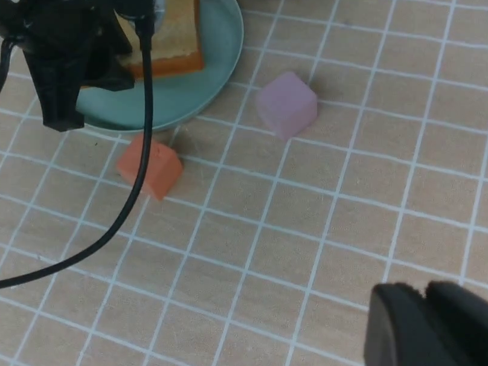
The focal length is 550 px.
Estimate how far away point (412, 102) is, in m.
0.45
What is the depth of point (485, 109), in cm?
43.3
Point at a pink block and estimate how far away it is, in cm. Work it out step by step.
Pixel: (285, 97)
Edges: (269, 83), (305, 127)
Size in pixels = sqrt((305 - 269)**2 + (127 - 83)**2) = 57 px
Real size ~ 4.7 cm
Depth = focal length * real size / size in pixels = 550 * 4.7 / 57 = 45.4 cm
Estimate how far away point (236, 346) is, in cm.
39.7
